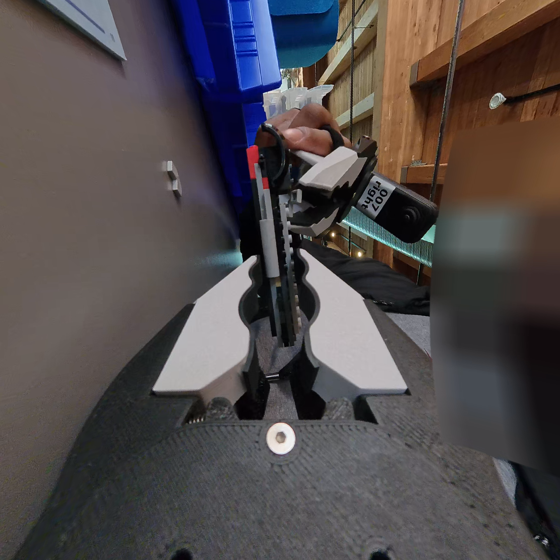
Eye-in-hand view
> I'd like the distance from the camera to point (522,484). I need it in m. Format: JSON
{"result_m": 0.162}
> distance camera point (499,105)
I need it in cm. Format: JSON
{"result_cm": 237.4}
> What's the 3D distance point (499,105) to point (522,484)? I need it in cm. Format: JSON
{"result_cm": 356.9}
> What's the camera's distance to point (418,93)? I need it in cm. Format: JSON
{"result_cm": 326.7}
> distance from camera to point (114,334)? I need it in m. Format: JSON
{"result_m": 0.079}
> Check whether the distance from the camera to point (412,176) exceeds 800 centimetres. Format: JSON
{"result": false}
